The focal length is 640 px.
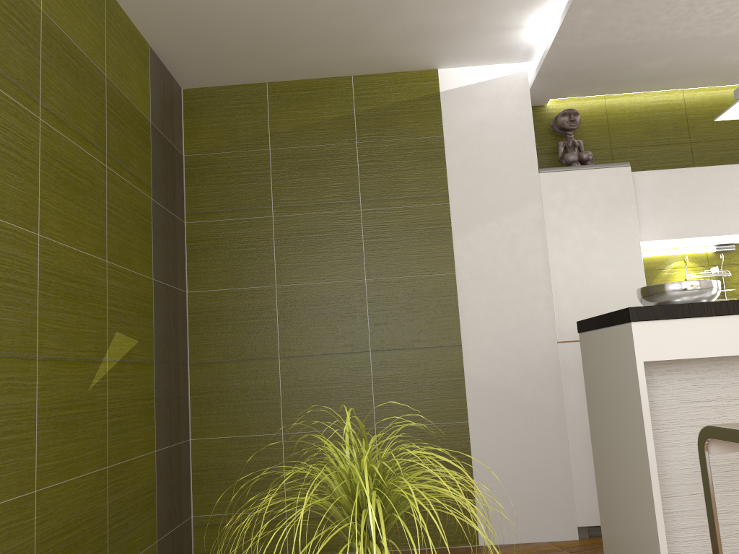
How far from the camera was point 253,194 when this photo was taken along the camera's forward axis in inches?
150

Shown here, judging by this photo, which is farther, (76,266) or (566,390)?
(566,390)

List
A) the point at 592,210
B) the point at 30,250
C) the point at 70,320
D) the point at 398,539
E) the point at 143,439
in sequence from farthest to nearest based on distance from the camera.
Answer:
the point at 592,210, the point at 398,539, the point at 143,439, the point at 70,320, the point at 30,250

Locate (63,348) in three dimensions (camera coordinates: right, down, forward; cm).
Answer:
(-109, 25, 228)

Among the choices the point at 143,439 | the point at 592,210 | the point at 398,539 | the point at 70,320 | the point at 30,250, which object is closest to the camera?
the point at 30,250

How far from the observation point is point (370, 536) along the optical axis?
4.03ft

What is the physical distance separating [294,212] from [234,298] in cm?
61

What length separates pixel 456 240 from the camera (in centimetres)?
372

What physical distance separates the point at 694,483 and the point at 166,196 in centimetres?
284

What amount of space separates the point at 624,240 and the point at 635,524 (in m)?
1.79

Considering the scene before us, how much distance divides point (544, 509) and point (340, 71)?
2756 millimetres

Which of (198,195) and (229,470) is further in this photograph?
(198,195)

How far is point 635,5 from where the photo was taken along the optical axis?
316 centimetres

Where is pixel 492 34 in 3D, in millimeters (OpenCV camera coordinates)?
(676, -1330, 3516)

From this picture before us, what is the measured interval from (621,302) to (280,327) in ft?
6.38

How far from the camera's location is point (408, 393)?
359cm

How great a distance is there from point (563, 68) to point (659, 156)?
980mm

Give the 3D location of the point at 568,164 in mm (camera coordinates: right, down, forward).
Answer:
(1239, -699, 3988)

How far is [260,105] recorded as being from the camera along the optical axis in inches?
153

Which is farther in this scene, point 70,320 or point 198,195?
point 198,195

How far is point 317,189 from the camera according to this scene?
379 centimetres

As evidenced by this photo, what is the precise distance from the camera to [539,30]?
11.5 ft

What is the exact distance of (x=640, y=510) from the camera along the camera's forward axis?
2.32 meters
